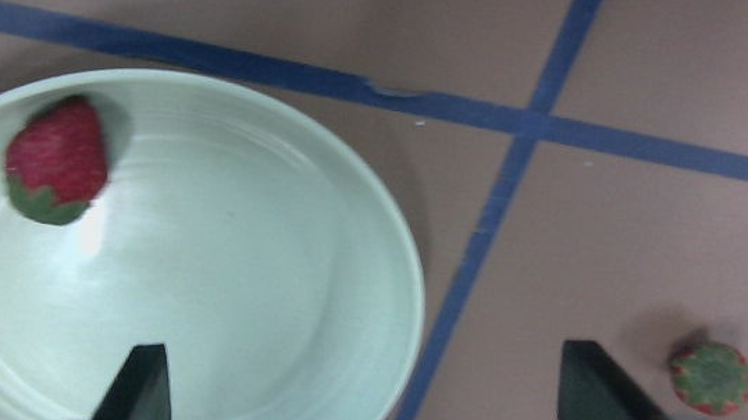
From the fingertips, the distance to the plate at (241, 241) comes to 9.1 centimetres.
